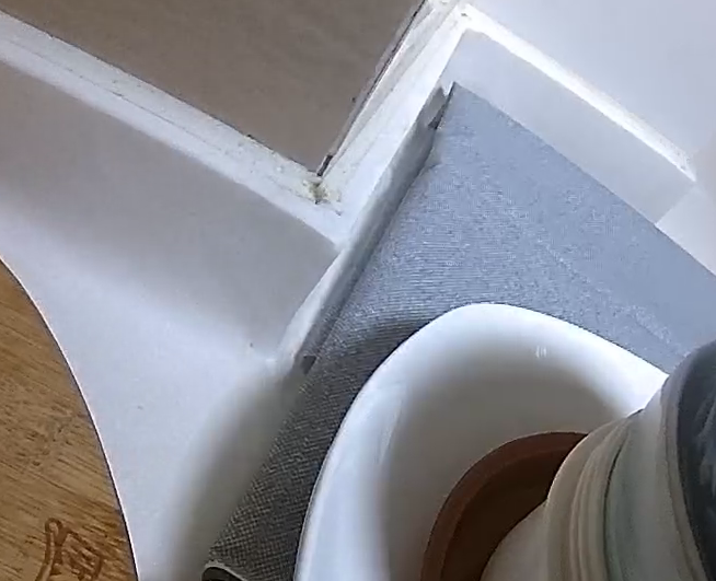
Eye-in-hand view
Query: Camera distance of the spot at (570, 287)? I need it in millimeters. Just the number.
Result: 327
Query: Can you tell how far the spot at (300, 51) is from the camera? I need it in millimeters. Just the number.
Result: 202
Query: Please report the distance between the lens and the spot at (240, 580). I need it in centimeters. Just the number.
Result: 17.7
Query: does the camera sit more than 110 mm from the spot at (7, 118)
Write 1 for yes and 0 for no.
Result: 1
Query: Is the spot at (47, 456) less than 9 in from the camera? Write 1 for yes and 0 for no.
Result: 1
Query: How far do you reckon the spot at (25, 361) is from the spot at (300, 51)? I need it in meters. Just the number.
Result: 0.100
